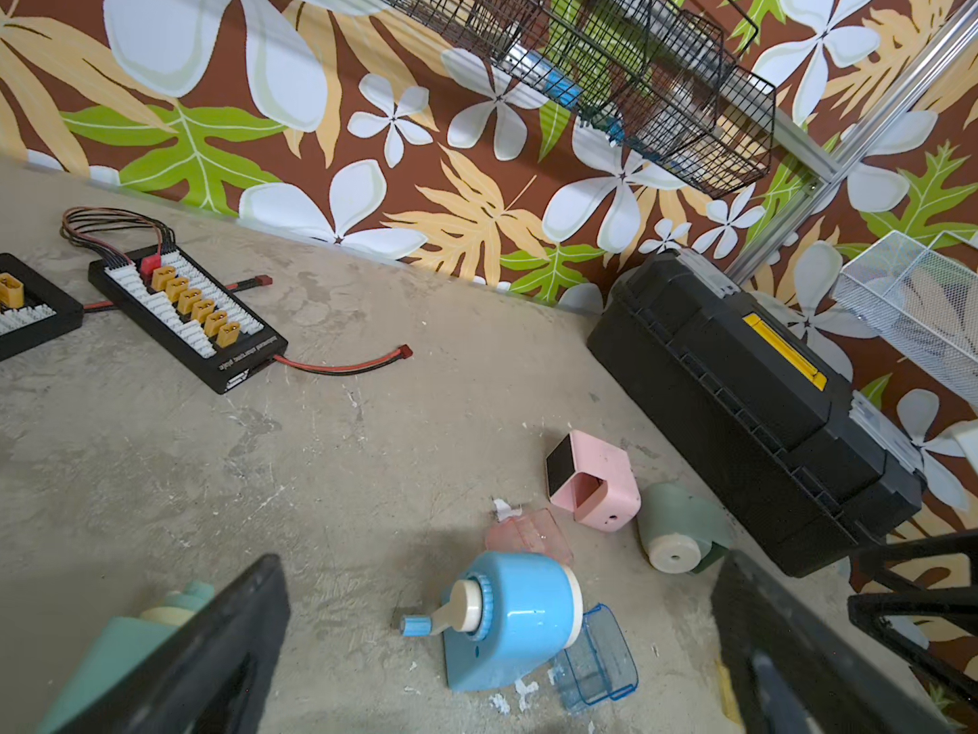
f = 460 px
The Euclidean distance from the gripper fingertips to the blue pencil sharpener at x=506, y=622 is 202 mm.
